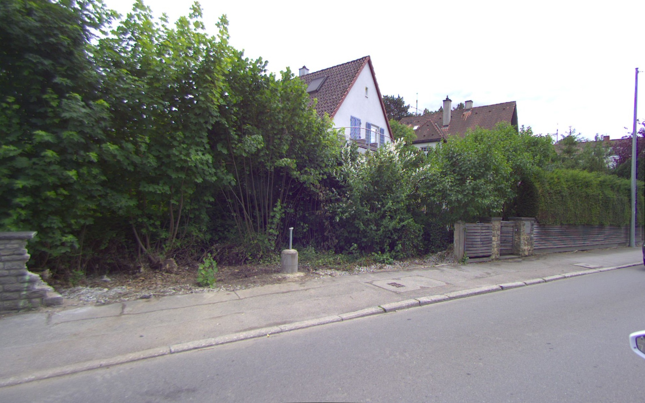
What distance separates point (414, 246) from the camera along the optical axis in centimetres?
981

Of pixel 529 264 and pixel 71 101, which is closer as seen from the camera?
pixel 71 101

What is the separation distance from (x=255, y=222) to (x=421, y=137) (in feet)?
75.4

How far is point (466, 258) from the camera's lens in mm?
9352

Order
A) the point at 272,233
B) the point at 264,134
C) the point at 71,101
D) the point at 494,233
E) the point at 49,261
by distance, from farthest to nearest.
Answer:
the point at 494,233
the point at 264,134
the point at 272,233
the point at 49,261
the point at 71,101

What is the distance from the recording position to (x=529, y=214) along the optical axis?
11.3 meters

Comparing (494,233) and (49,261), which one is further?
(494,233)

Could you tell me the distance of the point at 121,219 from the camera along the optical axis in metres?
7.18

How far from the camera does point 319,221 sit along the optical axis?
36.0 ft

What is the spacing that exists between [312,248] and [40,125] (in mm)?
6953

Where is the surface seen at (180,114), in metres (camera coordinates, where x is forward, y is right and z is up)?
(7.04, -3.08, 1.83)

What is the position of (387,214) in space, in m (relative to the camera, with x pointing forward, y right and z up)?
(9.50, 1.79, -0.28)

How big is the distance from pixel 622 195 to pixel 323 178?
15.1 m

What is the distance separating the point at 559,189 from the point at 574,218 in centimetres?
166

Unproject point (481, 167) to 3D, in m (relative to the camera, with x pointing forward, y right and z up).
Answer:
(9.38, 4.43, 1.00)

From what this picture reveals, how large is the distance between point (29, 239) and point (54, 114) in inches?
77.0

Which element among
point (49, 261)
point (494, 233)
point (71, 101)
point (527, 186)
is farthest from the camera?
point (527, 186)

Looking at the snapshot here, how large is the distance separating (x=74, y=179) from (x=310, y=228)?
6580 millimetres

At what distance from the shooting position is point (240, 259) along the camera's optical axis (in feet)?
28.1

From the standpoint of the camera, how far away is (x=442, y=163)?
9779 mm

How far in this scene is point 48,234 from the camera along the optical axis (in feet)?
18.0

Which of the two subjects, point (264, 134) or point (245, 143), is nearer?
point (245, 143)

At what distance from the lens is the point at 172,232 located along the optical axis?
7.50 m
